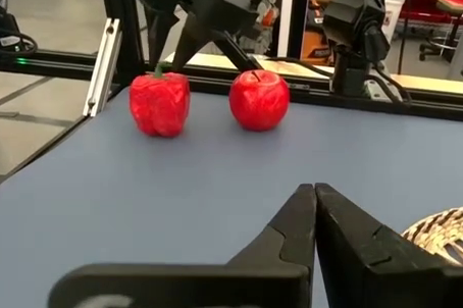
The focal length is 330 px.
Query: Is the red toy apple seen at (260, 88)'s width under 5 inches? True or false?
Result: true
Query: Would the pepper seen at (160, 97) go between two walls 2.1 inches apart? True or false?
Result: false
